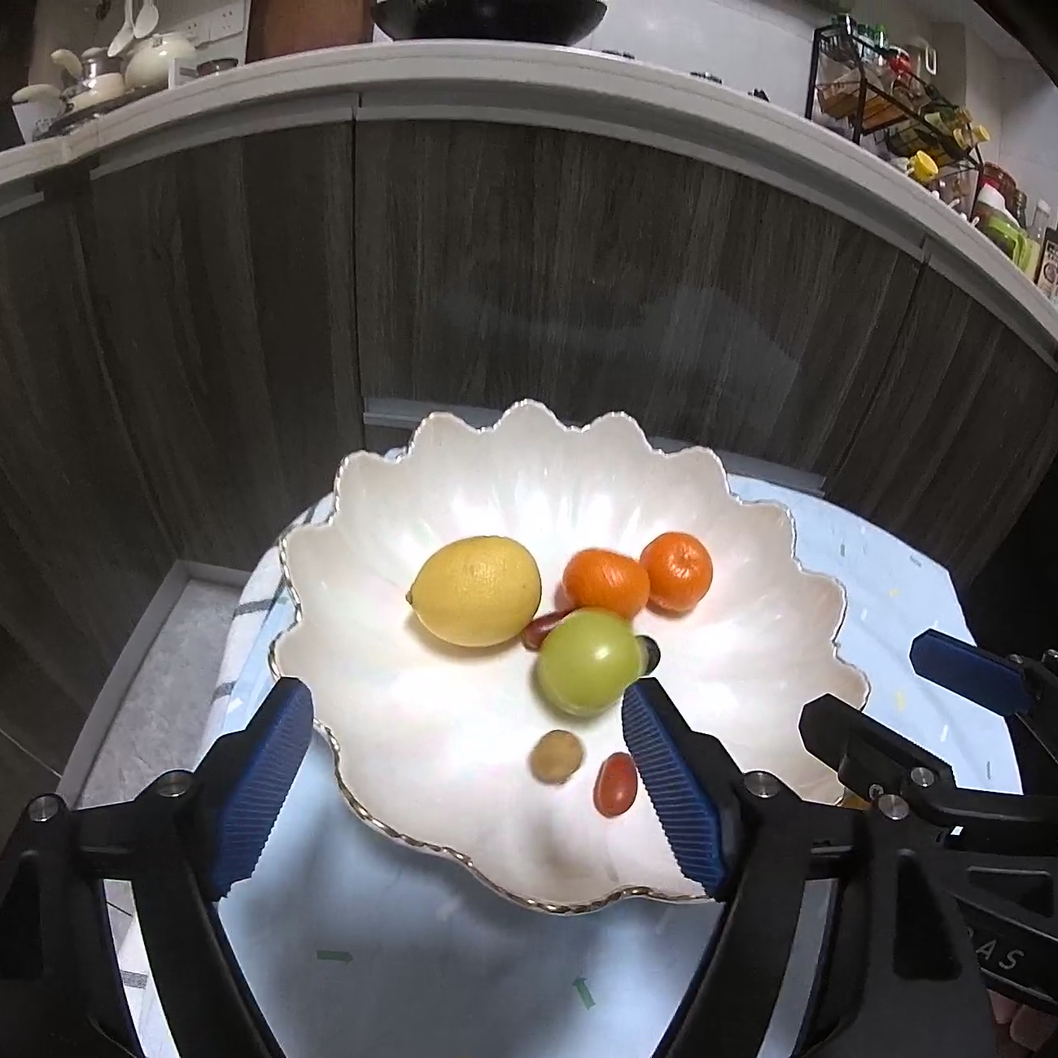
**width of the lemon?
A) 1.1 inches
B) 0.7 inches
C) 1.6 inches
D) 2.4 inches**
D

